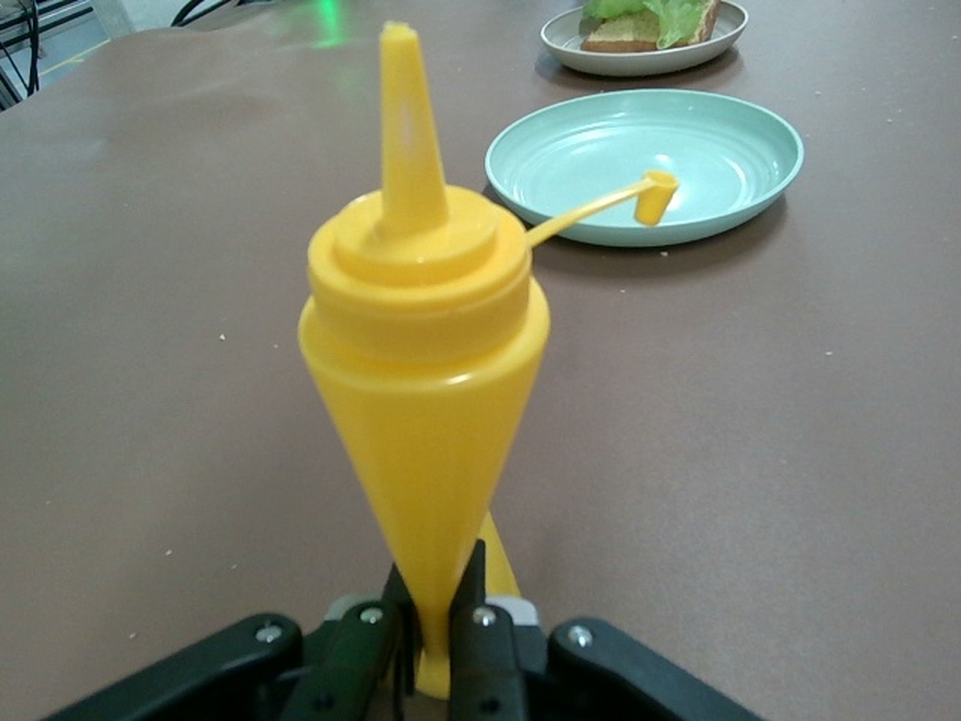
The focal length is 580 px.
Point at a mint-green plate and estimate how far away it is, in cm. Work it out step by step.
Pixel: (736, 156)
Endpoints: (487, 168), (799, 168)
Span in pixels = 799 - 487 = 312 px
True span ~ 18.8 cm
Distance from the camera = focal length * true span / span in pixels = 580 * 18.8 / 312 = 34.9 cm
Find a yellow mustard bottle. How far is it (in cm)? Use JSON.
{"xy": [425, 319], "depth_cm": 8.3}
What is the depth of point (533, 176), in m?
0.399
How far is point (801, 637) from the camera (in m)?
0.179
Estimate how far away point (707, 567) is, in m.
0.199
